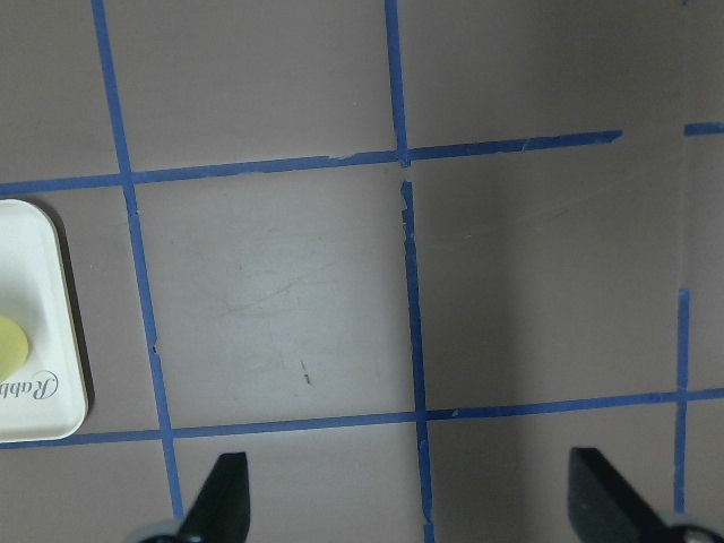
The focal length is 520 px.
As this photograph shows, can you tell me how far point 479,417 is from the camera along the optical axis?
1.612 ft

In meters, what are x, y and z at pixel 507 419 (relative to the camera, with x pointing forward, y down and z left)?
(0.491, 0.136, -0.133)

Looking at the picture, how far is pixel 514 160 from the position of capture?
17.63 inches

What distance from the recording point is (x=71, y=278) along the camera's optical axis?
47.0cm

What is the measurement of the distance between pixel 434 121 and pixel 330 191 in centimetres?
10.6

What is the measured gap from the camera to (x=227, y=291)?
18.55 inches

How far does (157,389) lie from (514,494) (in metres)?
0.35

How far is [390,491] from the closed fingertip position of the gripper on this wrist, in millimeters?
378

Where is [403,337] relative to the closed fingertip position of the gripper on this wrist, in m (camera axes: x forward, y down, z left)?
(0.317, 0.001, -0.022)

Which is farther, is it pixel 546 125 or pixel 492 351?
pixel 492 351

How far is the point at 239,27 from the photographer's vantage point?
16.92 inches

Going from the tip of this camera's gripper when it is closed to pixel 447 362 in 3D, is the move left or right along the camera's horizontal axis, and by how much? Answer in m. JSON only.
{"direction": "right", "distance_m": 0.063}

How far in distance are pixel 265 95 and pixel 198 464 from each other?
347 mm

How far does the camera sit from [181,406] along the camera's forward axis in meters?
0.49

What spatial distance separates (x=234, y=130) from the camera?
44.5cm

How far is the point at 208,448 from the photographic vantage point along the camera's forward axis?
500 millimetres

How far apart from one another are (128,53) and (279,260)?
8.33 inches

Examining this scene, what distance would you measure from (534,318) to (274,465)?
11.05 inches

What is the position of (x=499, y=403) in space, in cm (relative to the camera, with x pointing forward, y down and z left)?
(48.8, 12.1, -12.5)

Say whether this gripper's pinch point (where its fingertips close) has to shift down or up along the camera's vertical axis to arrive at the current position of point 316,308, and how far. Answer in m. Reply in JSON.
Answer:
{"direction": "up", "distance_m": 0.026}

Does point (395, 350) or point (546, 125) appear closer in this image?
point (546, 125)

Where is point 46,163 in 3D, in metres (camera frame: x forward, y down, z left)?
(0.451, -0.095, 0.274)

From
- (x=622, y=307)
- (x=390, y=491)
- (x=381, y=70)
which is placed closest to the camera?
(x=381, y=70)

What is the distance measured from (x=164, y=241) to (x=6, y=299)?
0.510 feet

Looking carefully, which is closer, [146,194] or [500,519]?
[146,194]

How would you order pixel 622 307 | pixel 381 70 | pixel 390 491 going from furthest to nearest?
pixel 390 491
pixel 622 307
pixel 381 70

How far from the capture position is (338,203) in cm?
45.6
